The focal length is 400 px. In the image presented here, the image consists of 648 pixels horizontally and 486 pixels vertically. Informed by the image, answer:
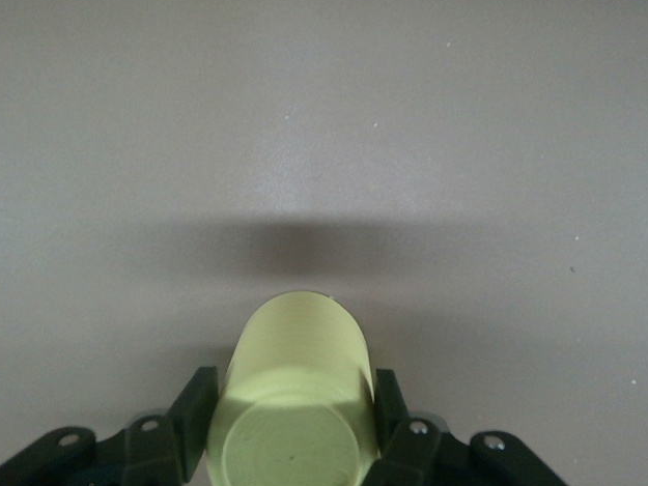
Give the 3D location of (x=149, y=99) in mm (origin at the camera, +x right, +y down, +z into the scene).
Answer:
(-89, -73, 204)

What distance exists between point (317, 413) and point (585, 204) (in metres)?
0.178

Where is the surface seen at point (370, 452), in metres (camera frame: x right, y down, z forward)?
(0.015, 0.068, 0.129)

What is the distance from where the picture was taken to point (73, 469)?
98mm

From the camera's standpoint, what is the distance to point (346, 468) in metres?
0.127

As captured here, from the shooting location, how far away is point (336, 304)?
0.209 metres

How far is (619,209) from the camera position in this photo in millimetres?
208

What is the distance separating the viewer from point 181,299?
20.9cm

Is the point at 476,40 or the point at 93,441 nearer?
the point at 93,441

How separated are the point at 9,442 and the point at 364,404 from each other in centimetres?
20.3

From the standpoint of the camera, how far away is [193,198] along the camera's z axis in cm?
20.7

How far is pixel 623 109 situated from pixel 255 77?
0.191m

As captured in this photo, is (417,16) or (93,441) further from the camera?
(417,16)

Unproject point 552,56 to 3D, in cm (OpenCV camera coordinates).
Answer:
(11.8, -9.6, 20.5)

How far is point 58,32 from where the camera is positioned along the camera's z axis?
7.98 inches

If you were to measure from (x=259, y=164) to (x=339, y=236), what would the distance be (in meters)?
0.055

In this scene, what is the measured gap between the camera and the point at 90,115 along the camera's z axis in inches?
8.05

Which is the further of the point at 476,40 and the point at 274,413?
the point at 476,40

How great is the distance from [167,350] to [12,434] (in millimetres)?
94

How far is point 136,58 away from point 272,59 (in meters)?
0.069

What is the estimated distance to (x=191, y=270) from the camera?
20.8 cm
